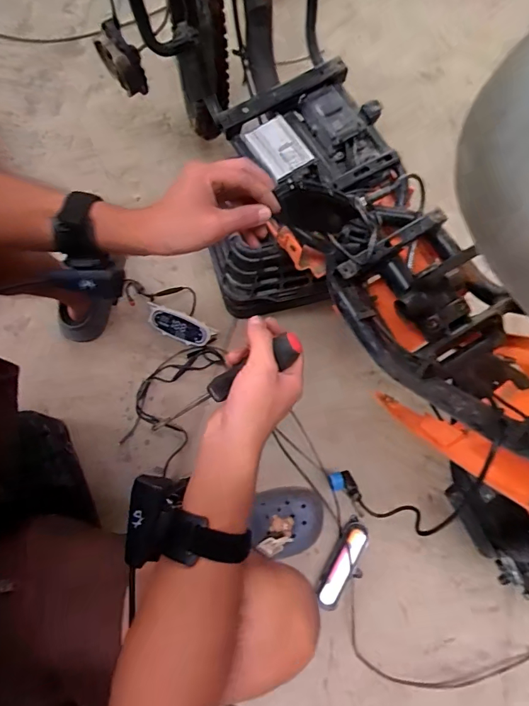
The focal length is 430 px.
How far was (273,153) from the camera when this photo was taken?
64.2 centimetres

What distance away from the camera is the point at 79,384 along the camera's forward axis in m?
0.847

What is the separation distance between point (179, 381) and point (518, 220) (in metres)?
0.685

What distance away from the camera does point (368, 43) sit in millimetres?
1076

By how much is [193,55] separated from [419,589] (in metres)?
1.002

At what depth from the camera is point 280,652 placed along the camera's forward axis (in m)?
0.344

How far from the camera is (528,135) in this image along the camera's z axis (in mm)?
246

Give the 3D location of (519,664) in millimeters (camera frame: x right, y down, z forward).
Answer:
(445, 543, 750)

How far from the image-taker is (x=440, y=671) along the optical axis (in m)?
0.743

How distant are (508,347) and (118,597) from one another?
60.2 centimetres

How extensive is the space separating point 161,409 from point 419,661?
0.639m

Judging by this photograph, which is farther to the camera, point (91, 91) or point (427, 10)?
point (427, 10)

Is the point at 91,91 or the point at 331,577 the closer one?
the point at 331,577

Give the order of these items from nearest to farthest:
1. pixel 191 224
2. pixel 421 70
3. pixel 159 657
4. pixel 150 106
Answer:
pixel 159 657
pixel 191 224
pixel 150 106
pixel 421 70

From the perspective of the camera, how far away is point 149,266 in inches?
35.62

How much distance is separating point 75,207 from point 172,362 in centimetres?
49.2

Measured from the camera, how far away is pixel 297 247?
0.665 m

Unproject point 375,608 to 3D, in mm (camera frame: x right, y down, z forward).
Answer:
(198, 455, 766)

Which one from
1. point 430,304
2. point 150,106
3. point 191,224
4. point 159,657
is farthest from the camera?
point 150,106

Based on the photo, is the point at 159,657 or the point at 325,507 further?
the point at 325,507

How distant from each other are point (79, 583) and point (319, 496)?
1.530 feet

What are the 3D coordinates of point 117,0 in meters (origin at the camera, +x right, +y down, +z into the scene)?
(-0.336, -0.805, 0.981)

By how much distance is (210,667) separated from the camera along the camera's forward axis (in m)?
0.299
